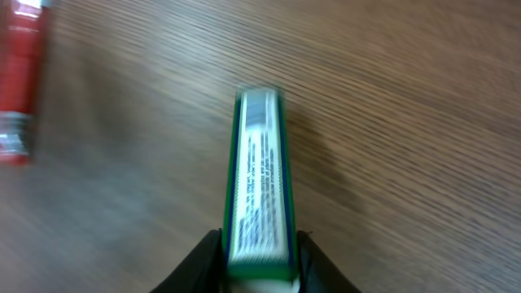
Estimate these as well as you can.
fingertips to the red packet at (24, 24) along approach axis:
14.3 cm.
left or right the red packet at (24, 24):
Left.
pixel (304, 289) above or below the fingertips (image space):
Below.
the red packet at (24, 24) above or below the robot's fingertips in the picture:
Above.
